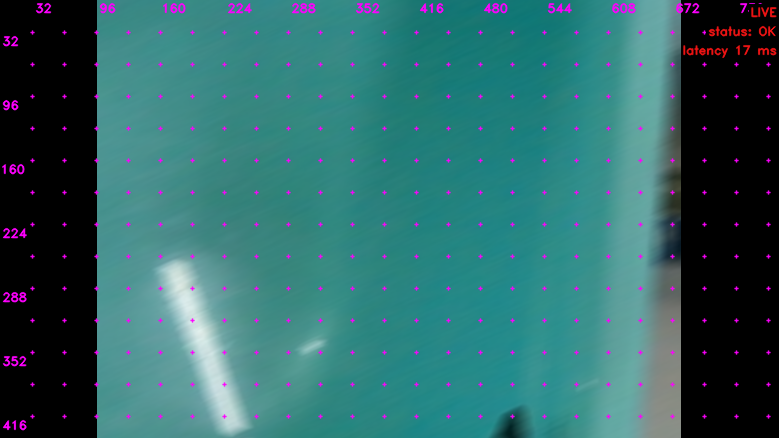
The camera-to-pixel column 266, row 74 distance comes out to 17 cm.
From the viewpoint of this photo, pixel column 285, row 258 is 17 cm away.
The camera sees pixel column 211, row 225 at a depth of 17 cm.
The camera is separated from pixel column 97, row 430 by 17 cm.
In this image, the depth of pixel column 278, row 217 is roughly 17 cm.
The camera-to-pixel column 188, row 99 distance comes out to 18 cm.
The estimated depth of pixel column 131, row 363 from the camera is 17 cm.
